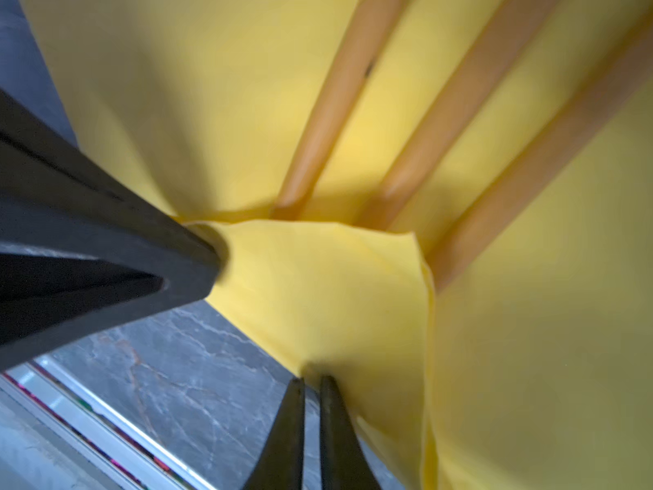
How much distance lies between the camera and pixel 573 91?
0.056 metres

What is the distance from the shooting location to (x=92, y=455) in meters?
0.162

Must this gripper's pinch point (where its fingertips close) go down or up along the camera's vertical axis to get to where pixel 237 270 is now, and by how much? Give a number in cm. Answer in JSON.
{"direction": "up", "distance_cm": 4.0}

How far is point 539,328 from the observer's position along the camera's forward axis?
7.3cm

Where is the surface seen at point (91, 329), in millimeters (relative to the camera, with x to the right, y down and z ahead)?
(-64, 21, 71)

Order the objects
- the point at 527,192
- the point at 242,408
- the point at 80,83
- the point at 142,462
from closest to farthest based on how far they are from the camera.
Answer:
the point at 527,192 < the point at 80,83 < the point at 242,408 < the point at 142,462

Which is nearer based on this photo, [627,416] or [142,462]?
[627,416]

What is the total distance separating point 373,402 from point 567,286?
0.061 m

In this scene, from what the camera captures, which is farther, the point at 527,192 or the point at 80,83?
the point at 80,83

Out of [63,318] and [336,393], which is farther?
[336,393]

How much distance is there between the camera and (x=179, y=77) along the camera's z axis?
0.246ft

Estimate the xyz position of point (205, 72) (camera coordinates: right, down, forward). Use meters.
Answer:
(-0.033, -0.045, 0.072)

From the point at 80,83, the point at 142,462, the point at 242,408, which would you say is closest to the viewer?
the point at 80,83

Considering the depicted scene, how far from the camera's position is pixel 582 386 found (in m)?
0.076

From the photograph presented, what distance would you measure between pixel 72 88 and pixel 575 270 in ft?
0.507

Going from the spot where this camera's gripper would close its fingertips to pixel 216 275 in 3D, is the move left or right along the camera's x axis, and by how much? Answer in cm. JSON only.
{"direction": "left", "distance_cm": 2.9}

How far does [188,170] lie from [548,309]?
105mm

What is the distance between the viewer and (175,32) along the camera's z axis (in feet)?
0.234

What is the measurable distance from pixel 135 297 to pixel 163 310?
10 millimetres

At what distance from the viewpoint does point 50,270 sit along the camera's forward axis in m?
0.074

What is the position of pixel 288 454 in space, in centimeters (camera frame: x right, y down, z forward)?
(-0.9, 4.5, 6.4)

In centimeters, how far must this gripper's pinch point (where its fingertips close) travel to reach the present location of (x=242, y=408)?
3.8

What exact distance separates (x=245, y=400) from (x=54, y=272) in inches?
3.08

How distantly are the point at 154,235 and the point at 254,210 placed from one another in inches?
1.10

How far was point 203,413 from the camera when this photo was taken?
12.2 cm

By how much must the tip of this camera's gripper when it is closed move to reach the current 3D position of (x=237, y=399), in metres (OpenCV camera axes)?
(-0.031, 0.012, 0.018)

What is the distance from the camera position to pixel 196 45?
0.071m
